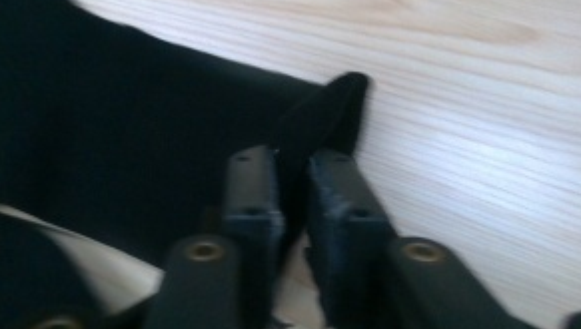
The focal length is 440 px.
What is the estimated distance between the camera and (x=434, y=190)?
0.152m

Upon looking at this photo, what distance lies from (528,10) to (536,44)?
0.014 metres

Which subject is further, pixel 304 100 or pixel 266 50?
pixel 266 50

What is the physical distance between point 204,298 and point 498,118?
0.437 feet

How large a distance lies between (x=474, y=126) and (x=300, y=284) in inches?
3.20

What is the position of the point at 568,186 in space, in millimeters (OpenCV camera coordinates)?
(90, 7, 152)

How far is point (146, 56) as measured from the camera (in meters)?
0.166

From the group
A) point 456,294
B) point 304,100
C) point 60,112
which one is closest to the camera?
point 456,294

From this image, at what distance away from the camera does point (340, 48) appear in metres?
0.167

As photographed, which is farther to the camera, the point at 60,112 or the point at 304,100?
the point at 60,112

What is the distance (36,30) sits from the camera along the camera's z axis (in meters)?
0.171

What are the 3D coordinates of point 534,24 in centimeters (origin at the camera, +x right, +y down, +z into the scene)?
(8.9, -5.1, 16.9)

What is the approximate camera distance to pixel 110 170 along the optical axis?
156 millimetres

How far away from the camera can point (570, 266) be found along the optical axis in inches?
5.70

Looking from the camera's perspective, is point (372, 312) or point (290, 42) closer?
point (372, 312)

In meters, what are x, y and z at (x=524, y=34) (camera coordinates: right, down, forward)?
(0.085, -0.047, 0.168)

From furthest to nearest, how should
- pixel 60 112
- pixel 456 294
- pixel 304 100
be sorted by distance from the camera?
pixel 60 112
pixel 304 100
pixel 456 294

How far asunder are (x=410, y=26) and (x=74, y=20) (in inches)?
5.29

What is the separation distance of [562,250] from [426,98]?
0.065 m

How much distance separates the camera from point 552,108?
15.9 centimetres

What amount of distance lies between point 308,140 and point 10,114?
12.8cm

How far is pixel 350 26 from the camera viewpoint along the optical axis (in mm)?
169

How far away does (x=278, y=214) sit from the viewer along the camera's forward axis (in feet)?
0.263
